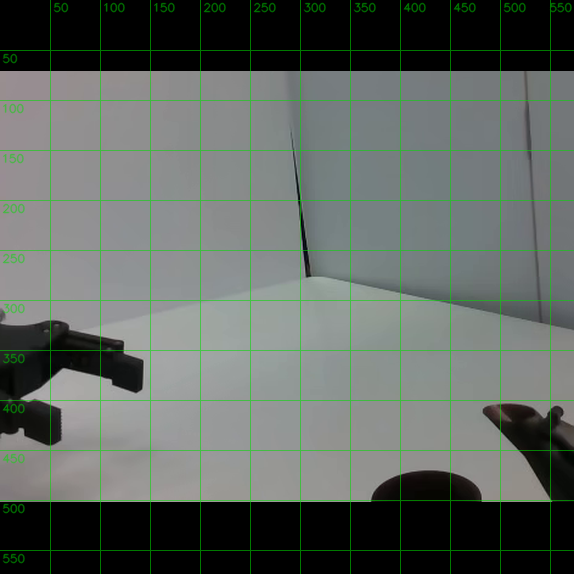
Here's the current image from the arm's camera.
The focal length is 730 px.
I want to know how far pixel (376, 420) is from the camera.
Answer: 51.3 centimetres.
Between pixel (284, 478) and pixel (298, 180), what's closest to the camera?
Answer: Looks like pixel (284, 478).
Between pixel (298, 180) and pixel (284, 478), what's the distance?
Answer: 60.8 centimetres
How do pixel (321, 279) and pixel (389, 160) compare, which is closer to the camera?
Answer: Pixel (389, 160) is in front.
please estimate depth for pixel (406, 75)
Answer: Looks like 77.6 centimetres.
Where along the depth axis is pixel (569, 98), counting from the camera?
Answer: I'd estimate 61.4 centimetres.
